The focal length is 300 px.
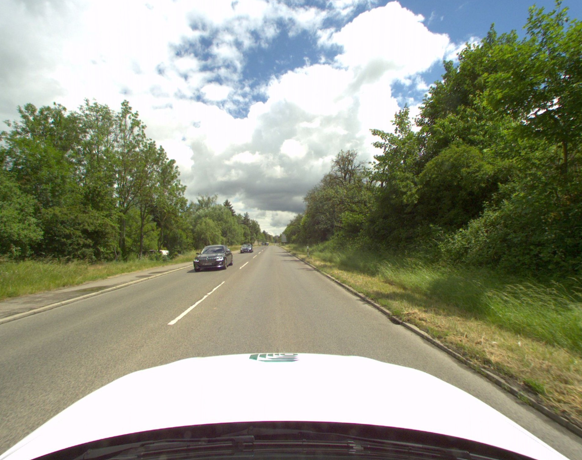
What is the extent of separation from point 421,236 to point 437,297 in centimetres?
634

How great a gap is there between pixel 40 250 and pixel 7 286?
10378mm

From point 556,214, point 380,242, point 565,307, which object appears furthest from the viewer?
point 380,242

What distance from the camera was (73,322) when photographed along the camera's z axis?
5923mm

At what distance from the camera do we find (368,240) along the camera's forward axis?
2177cm

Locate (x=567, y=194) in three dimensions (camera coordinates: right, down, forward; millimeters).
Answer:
(7061, -893, 8272)

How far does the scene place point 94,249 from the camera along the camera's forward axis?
1903 cm

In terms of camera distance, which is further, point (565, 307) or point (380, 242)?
point (380, 242)

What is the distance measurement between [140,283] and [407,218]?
1361 centimetres

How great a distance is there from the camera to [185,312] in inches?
253

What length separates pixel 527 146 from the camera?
9.38 meters

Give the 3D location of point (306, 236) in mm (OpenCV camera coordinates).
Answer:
(2539, 1133, 52352)

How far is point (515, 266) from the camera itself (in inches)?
342

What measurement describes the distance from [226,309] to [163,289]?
4535 millimetres

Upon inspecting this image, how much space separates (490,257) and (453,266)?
1.46 meters

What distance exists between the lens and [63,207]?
1778cm

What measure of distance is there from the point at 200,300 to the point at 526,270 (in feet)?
28.8

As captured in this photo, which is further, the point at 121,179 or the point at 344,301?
the point at 121,179

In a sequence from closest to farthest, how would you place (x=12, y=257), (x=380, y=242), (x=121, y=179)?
(x=12, y=257) < (x=380, y=242) < (x=121, y=179)

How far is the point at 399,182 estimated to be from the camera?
14654 millimetres

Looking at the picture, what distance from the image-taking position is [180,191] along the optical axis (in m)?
35.6

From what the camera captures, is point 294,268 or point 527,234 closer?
point 527,234

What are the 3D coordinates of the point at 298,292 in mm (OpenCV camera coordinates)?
(176, 1877, 8945)
